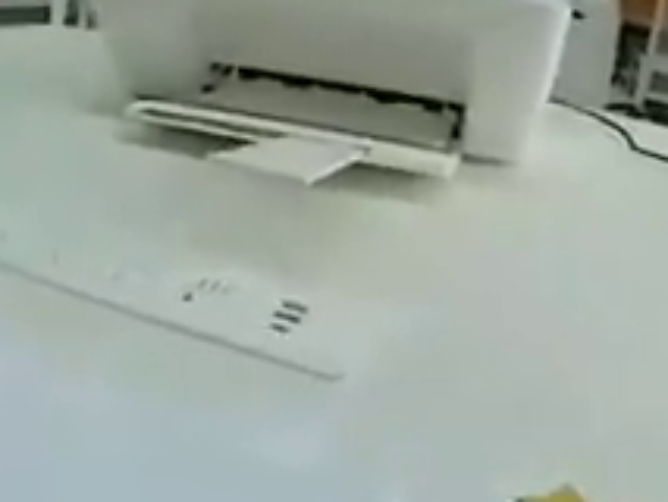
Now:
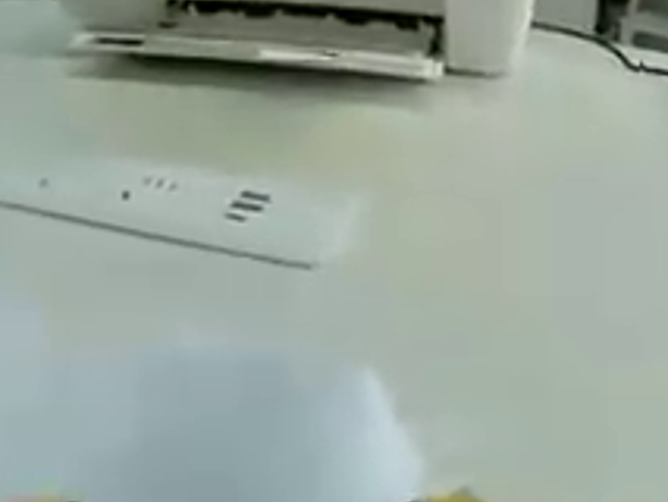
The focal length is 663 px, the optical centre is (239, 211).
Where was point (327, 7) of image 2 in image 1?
[360, 86]
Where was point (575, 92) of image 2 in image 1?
[583, 185]
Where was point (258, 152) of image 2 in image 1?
[291, 243]
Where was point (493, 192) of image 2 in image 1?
[490, 307]
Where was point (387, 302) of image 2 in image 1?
[394, 416]
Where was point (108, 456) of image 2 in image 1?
out of view
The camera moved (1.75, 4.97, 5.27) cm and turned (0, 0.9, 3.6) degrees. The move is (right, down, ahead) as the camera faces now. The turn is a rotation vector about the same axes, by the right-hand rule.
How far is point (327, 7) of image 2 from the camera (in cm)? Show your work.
In image 1: (360, 86)
Lens distortion: too large to triangulate
Depth by eye ≈ 52.6 cm
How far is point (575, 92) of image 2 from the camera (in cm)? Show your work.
In image 1: (583, 185)
Lens distortion: too large to triangulate
Depth by eye ≈ 42.8 cm
